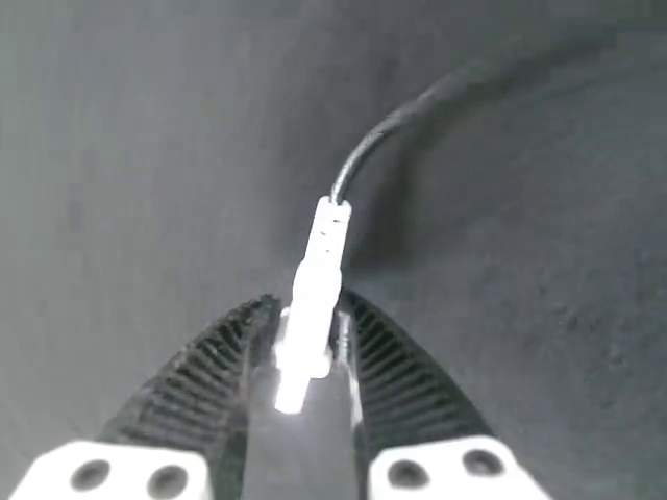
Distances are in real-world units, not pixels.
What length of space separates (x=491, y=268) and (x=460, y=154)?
0.101 ft

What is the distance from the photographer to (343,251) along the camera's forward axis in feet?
0.43

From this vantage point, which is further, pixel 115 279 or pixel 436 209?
pixel 115 279

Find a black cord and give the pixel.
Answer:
(357, 156)

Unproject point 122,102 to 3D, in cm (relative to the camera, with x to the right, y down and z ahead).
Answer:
(-5.5, -3.8, 12.9)

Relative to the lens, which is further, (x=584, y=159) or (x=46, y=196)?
(x=46, y=196)

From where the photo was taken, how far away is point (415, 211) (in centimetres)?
12.1

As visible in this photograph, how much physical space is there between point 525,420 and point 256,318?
0.08 m

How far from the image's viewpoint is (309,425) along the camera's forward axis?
0.16 metres

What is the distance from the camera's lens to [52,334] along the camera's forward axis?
0.17 m

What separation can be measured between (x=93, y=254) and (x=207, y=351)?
0.232ft

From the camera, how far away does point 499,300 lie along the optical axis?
0.12m

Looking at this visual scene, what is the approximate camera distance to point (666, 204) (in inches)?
4.21

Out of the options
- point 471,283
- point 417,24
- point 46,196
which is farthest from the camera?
point 46,196

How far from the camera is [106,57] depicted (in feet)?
0.41

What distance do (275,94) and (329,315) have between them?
5.7cm

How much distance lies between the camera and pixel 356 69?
11.1cm

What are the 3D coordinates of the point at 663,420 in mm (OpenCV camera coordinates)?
(91, 48, 127)
